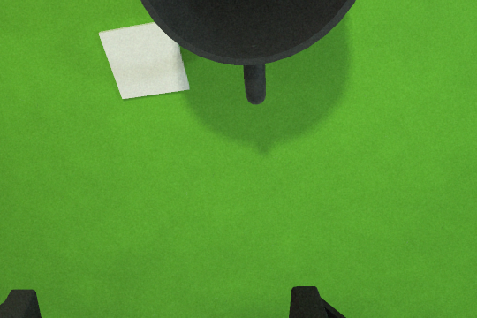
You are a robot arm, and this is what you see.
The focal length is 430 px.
The arm's lateral step to align the jaws with the tile @ (144, 60) is 2.4 cm left.
For the tool tip to get to the spot at pixel (389, 48), move it 12.4 cm right, 4.1 cm up and 16.8 cm forward.
As shown by the wrist cam, the gripper reaches the tile @ (144, 60) in aim by moving up.
In the pointing direction, the distance still to close between the jaws and the tile @ (144, 60) is 18.3 cm.
